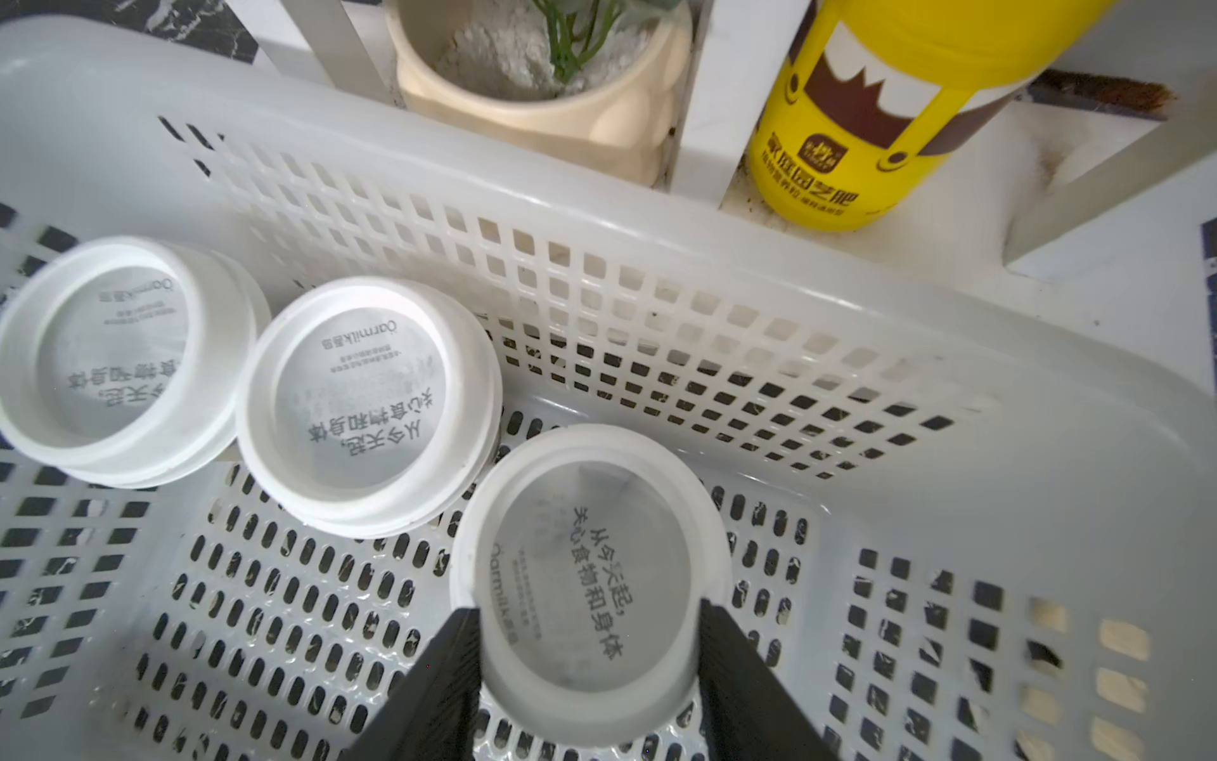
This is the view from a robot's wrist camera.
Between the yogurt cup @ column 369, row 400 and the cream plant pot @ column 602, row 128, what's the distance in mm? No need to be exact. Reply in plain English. distance from the yogurt cup @ column 369, row 400 to the cream plant pot @ column 602, row 128 is roughly 102 mm
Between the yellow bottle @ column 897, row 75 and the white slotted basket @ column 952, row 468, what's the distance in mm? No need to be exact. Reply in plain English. distance from the yellow bottle @ column 897, row 75 to the white slotted basket @ column 952, row 468 is roughly 110 mm
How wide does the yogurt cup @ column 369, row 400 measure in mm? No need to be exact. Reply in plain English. A grasp on the yogurt cup @ column 369, row 400 requires a jaw opening of about 69 mm.
